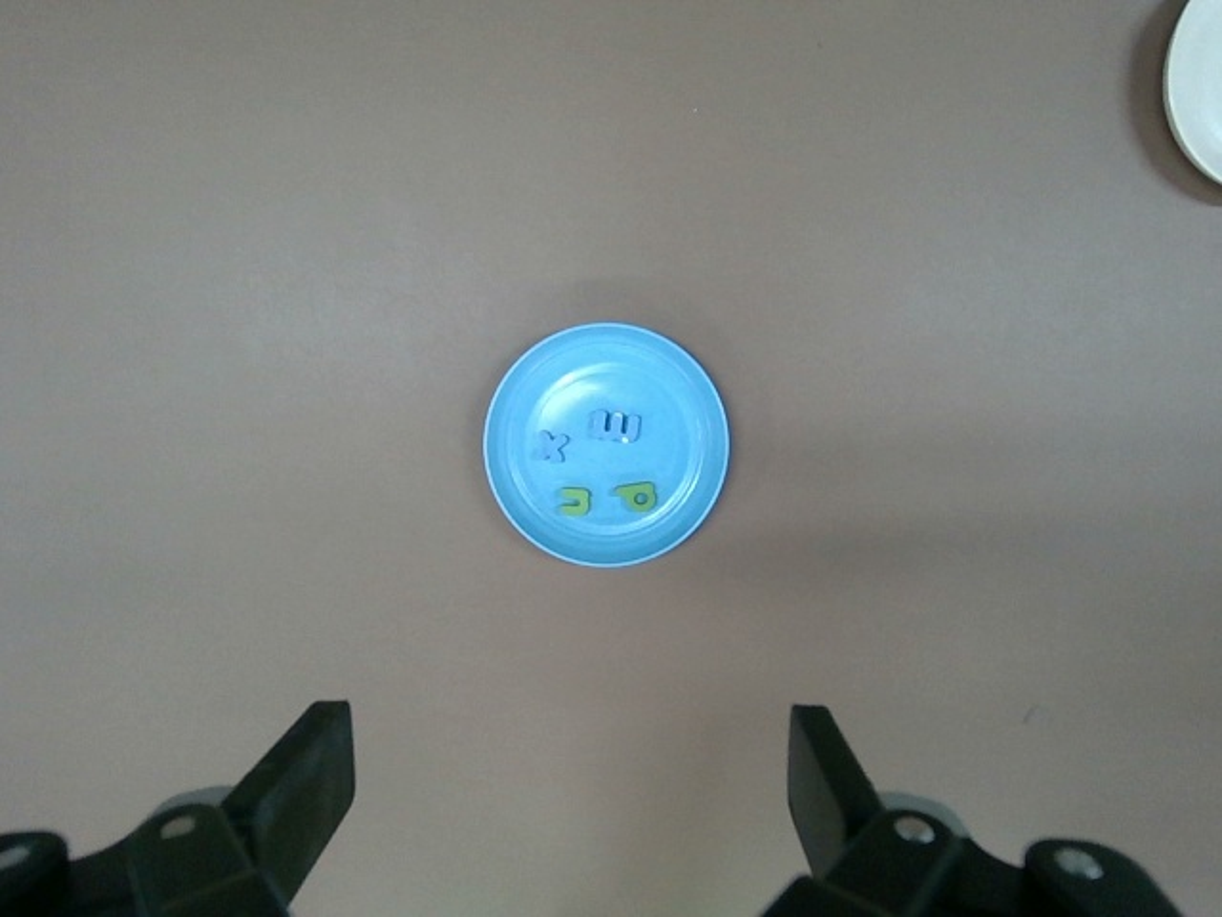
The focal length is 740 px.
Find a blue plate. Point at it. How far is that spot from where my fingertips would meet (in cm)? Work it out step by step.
Where the fingertips would meet: at (570, 746), depth ≈ 16.4 cm
Blue plate: at (604, 430), depth ≈ 61.8 cm
Ahead = object depth − fingertip depth = 61.8 − 16.4 = 45.4 cm
Right of the fingertips ≈ 0.0 cm
Down from the fingertips ≈ -9.2 cm
Total distance = √(ahead² + right² + down²) = √(45.4² + 0.0² + (-9.2)²) = 46.3 cm
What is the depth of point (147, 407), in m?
0.62
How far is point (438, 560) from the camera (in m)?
0.64
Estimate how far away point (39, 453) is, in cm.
62.4
